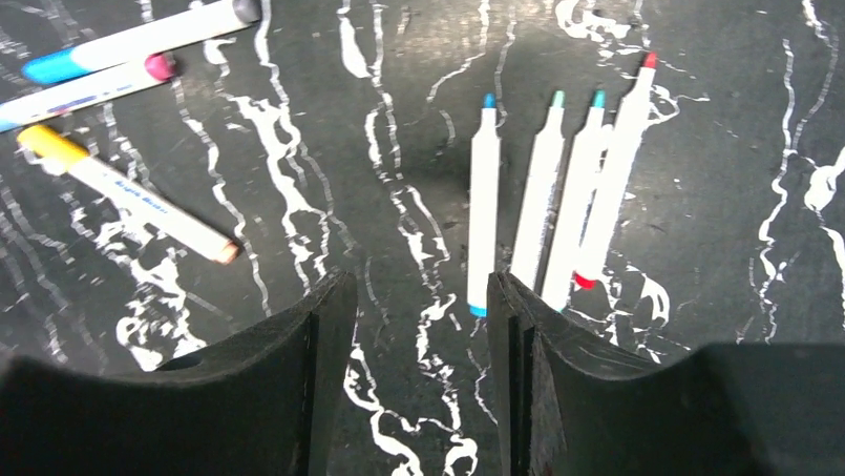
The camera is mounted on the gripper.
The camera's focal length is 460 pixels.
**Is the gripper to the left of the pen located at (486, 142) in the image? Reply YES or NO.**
YES

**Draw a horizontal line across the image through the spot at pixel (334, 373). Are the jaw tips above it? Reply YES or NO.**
YES.

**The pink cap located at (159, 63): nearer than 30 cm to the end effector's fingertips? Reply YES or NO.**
YES

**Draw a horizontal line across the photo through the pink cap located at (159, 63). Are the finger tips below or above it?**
In the photo, the finger tips are below the pink cap located at (159, 63).

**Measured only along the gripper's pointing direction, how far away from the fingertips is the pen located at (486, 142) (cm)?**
The pen located at (486, 142): 8.7 cm.

